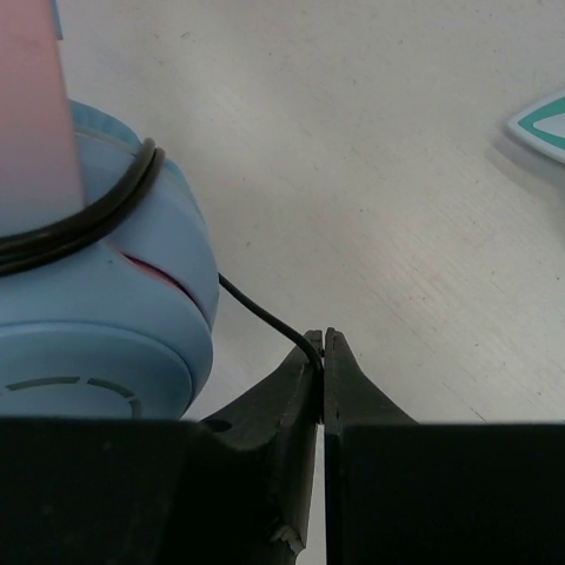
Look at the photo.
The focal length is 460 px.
the light-blue ear cup at pixel (73, 318) L-R distance from jaws = 52 millimetres left.
